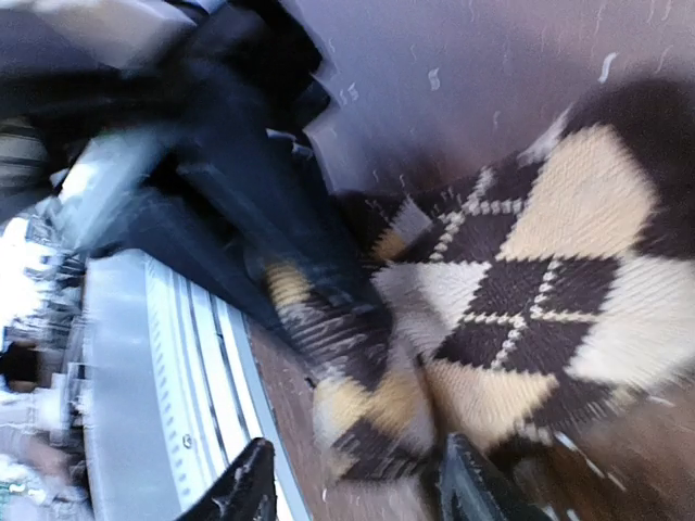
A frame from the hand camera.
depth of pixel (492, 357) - 10.1 centimetres
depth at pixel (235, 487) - 6.6 centimetres
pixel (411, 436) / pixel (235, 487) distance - 4.9 centimetres
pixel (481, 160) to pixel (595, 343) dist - 7.7 centimetres
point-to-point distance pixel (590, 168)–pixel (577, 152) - 0.7 centimetres
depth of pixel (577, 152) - 9.5 centimetres
